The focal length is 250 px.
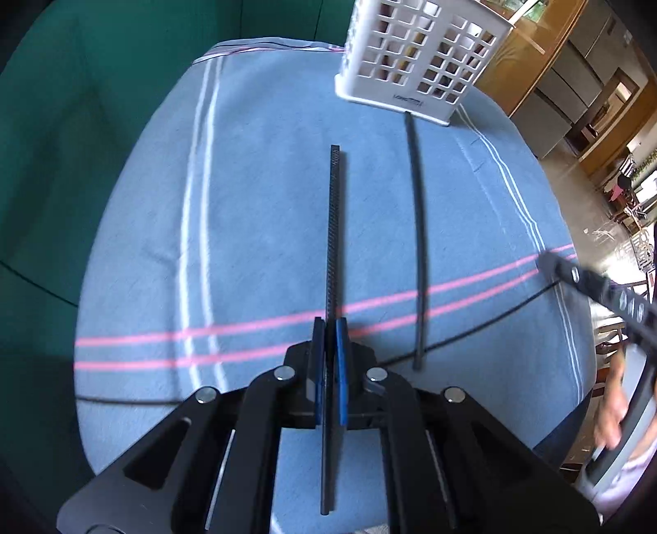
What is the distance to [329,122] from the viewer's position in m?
0.202

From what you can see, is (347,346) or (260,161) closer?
(347,346)

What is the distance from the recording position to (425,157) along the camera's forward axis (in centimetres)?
21.0

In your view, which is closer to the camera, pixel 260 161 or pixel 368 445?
pixel 368 445

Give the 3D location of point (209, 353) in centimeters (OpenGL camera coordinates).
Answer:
(-6.2, -4.8, -11.4)

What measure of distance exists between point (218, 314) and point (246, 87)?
0.725 feet

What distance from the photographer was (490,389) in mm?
134

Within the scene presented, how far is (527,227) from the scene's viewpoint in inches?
8.24

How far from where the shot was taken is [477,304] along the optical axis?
0.159m

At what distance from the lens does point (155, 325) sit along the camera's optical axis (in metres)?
0.112

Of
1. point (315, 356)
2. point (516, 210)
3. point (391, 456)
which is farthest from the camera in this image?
point (516, 210)

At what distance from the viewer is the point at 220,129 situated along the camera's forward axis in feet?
0.576

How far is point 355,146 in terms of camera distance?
0.195m

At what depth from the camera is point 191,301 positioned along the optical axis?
4.82 inches

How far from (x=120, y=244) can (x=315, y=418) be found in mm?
157

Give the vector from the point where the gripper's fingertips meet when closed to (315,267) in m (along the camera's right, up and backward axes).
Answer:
(-0.008, 0.031, -0.015)

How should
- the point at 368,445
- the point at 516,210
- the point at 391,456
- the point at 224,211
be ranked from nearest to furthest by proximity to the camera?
the point at 391,456 → the point at 368,445 → the point at 224,211 → the point at 516,210

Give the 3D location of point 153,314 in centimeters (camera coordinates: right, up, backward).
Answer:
(-9.8, -3.0, -11.4)

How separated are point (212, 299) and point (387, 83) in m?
0.246

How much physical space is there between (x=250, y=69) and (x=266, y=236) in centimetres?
22.2

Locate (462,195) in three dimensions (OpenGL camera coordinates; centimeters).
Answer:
(12.1, 5.9, -20.1)

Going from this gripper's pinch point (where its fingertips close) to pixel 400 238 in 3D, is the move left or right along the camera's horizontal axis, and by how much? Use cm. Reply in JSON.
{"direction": "right", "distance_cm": 4.9}

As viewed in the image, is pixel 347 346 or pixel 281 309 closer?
pixel 347 346

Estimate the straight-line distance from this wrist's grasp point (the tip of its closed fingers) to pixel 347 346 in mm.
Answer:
38

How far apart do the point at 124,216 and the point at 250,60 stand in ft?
0.783

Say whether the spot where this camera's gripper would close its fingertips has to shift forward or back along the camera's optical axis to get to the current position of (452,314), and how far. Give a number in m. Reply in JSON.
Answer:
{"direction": "forward", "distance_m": 0.021}

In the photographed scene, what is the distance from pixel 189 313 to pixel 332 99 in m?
0.231
